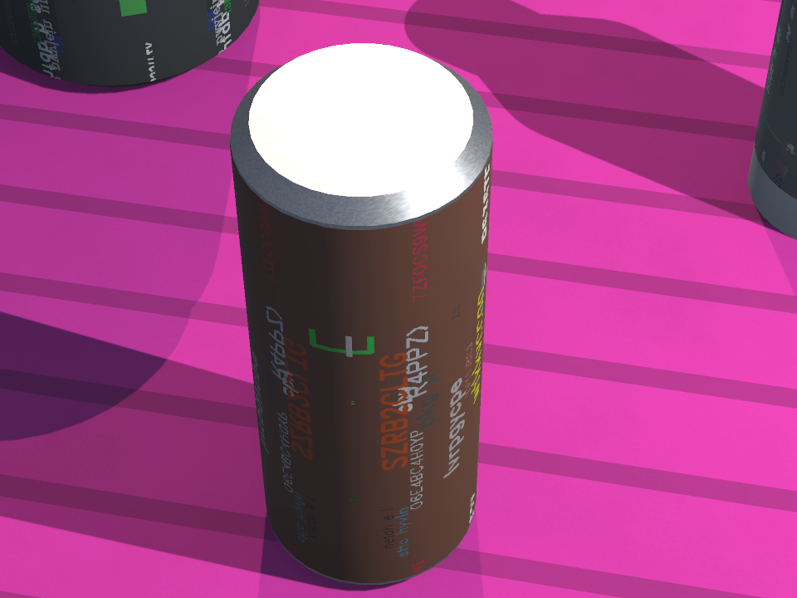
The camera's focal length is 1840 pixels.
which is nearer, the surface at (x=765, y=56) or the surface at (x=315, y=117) surface at (x=315, y=117)
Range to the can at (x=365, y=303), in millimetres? 371
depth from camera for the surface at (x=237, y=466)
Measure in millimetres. 477
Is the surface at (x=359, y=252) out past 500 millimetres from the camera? no
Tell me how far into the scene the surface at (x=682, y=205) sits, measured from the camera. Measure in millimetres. 539
